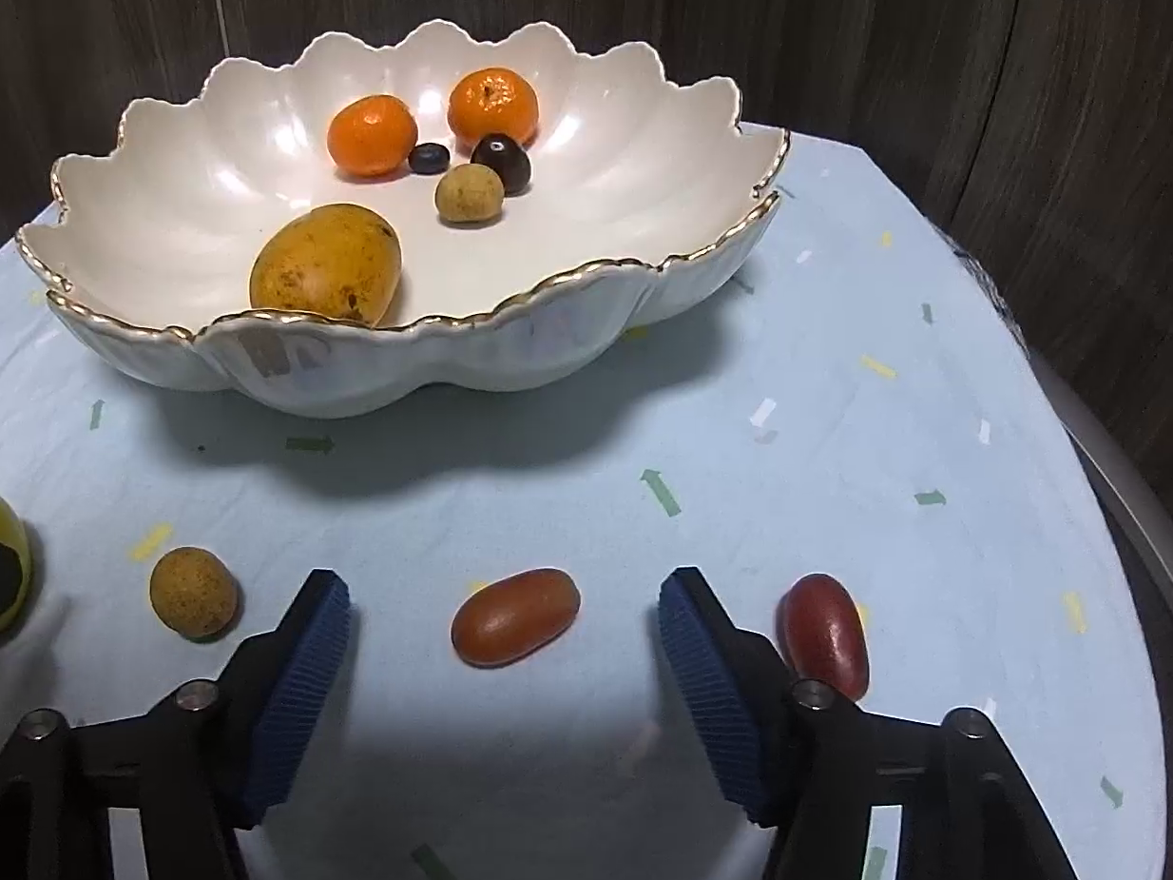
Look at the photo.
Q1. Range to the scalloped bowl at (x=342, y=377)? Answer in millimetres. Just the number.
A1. 120

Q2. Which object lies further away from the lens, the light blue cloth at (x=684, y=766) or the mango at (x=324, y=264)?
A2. mango

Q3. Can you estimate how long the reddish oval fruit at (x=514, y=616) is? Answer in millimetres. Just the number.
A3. 31

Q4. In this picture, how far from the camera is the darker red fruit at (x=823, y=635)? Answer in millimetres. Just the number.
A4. 112

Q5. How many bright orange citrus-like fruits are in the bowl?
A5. There are two bright orange fruits in the bowl.

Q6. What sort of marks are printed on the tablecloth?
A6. It has small scattered arrows and short bars in green, yellow and white.

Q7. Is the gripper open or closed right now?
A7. The gripper is open, with its two fingers spread apart.

